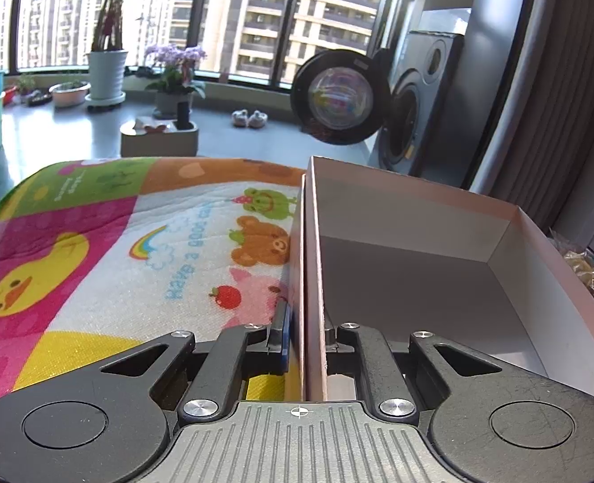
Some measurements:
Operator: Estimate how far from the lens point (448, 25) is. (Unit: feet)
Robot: 3
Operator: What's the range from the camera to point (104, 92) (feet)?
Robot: 6
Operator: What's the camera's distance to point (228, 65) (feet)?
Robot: 7
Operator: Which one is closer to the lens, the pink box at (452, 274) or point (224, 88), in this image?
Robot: pink box at (452, 274)
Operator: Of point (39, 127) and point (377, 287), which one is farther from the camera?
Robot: point (39, 127)
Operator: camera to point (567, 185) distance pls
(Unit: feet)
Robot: 2
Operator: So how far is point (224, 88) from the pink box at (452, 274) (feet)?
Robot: 8
